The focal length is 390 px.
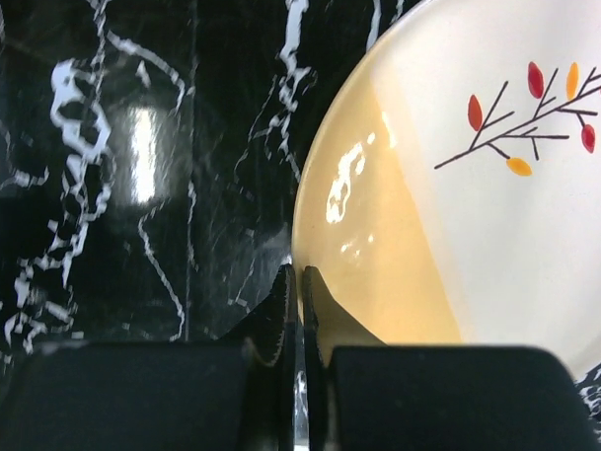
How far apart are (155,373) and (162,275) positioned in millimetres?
179

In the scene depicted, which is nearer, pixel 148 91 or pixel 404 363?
pixel 404 363

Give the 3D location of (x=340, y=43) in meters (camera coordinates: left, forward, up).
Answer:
(-0.018, 0.171, 0.081)

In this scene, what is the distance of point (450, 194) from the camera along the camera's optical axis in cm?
18.5

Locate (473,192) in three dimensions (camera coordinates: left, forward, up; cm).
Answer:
(-8.4, 18.6, 1.6)

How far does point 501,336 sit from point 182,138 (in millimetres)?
197

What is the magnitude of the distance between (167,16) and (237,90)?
0.042m

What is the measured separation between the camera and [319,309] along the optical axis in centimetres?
9.9

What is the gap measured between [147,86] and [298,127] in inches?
2.77

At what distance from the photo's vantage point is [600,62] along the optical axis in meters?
0.171

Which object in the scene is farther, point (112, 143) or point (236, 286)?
point (236, 286)

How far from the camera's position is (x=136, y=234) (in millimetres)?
194

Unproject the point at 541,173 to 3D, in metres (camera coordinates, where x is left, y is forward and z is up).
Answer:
(-0.117, 0.185, 0.025)

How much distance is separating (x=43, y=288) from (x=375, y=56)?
0.654 feet

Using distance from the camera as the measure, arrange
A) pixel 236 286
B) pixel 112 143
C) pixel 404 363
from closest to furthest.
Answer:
pixel 404 363 → pixel 112 143 → pixel 236 286

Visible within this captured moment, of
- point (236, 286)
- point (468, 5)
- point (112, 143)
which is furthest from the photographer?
point (236, 286)

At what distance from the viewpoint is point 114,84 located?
173mm

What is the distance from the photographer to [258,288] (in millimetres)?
204

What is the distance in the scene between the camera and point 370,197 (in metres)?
0.182

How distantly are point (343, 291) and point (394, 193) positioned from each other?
0.053 m

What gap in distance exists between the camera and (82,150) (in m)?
0.181

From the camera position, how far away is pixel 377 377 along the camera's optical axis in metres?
0.032
